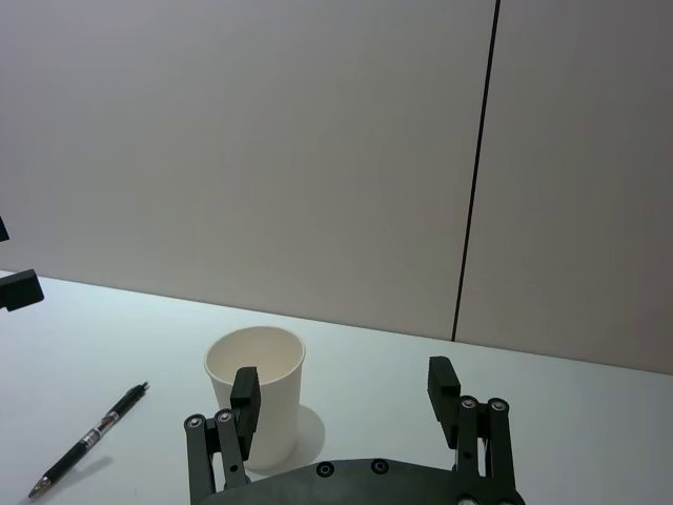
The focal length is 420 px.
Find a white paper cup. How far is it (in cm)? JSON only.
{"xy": [271, 349], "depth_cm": 41.3}
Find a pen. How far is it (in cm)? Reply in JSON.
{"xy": [137, 391], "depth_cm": 47.4}
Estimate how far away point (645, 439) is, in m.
0.430
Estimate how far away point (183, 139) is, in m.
0.565
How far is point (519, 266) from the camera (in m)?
0.510
